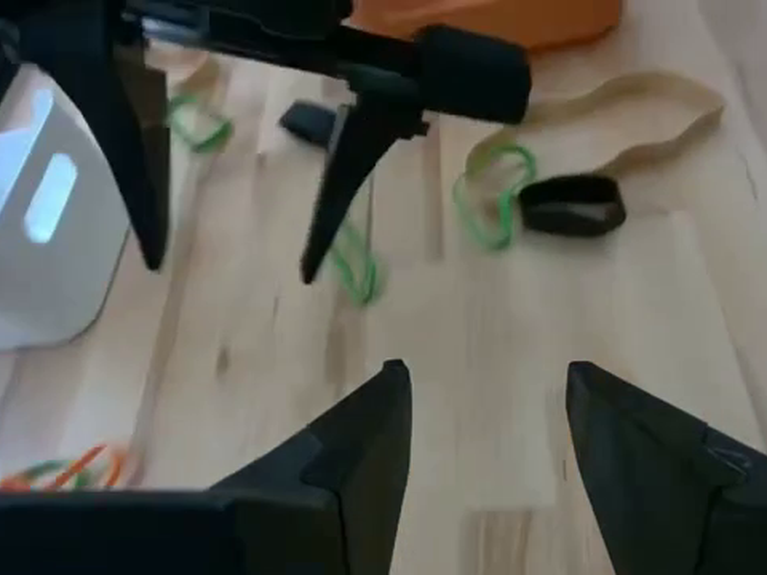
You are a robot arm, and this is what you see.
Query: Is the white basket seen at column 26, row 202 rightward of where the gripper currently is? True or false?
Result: False.
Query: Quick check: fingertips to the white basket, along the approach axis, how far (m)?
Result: 0.176 m.
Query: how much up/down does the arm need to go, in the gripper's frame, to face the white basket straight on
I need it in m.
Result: Up by 0.007 m.
